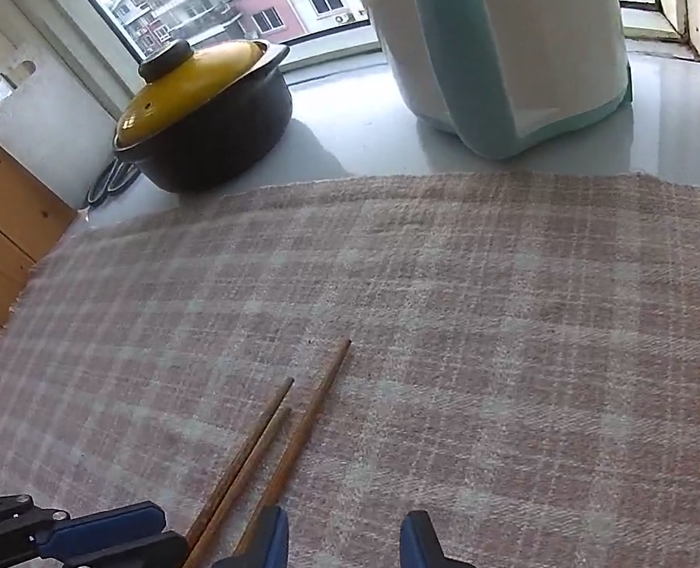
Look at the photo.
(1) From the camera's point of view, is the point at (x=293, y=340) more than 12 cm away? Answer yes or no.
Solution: yes
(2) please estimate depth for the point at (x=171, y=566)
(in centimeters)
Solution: Estimated at 15.6 cm.
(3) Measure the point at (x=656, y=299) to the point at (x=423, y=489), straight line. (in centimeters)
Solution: Straight line: 13.4 cm.
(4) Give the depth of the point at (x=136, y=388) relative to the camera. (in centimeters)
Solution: Roughly 26.8 cm.
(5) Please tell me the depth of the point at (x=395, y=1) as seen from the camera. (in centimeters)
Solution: Approximately 23.4 cm.
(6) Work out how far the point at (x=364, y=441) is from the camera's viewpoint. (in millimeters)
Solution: Roughly 189 mm from the viewpoint.
